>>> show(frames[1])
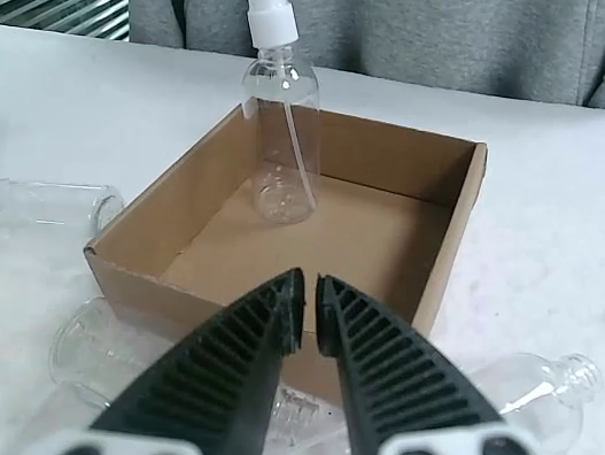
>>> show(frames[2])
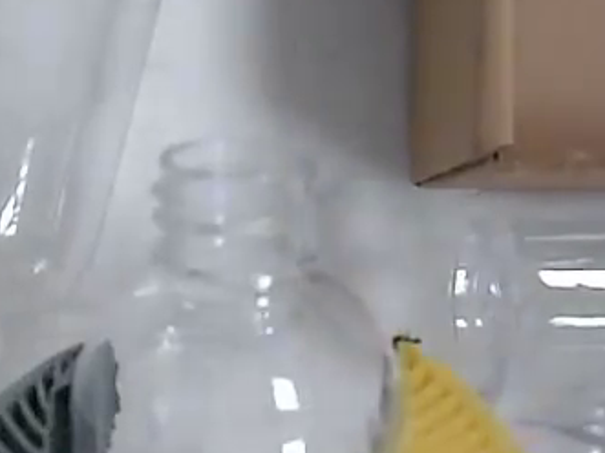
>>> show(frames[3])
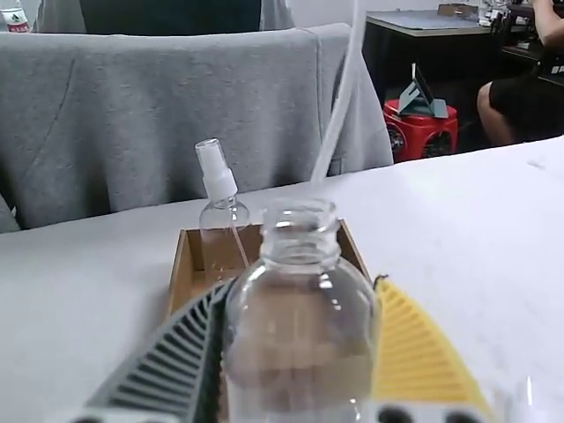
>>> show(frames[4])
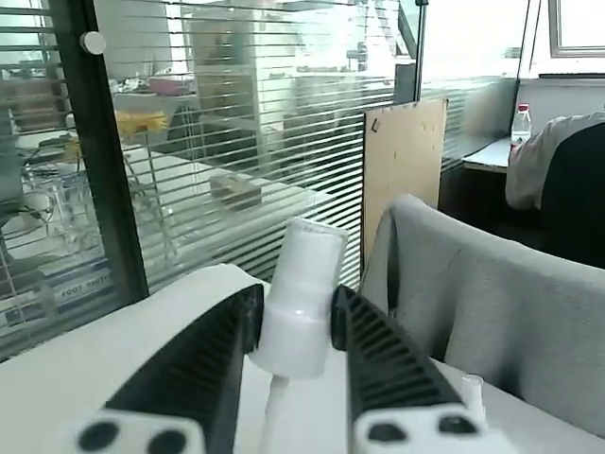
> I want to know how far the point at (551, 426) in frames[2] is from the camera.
About 18.1 centimetres from the camera.
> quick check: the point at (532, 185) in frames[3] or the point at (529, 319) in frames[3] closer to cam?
The point at (529, 319) in frames[3] is nearer.
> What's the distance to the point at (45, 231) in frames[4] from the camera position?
Somewhere near 66.4 centimetres.
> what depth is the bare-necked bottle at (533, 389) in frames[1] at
22.6 centimetres, roughly.
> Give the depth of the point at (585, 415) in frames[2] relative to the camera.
It's about 18.2 centimetres away.
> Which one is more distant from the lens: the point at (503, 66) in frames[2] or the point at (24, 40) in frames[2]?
It would be the point at (24, 40) in frames[2].
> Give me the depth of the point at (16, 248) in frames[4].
Somewhere near 64.2 centimetres.
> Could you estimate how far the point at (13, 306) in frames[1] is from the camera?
The depth is 27.8 centimetres.
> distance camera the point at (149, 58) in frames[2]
Roughly 18.2 centimetres from the viewpoint.
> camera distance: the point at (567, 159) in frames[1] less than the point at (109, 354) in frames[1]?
no
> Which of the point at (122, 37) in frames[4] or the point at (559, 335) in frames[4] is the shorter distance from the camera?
The point at (559, 335) in frames[4].
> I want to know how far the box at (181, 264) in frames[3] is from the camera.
Roughly 35.2 centimetres.
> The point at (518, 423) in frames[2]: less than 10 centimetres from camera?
no
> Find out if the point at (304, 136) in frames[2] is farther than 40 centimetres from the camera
no
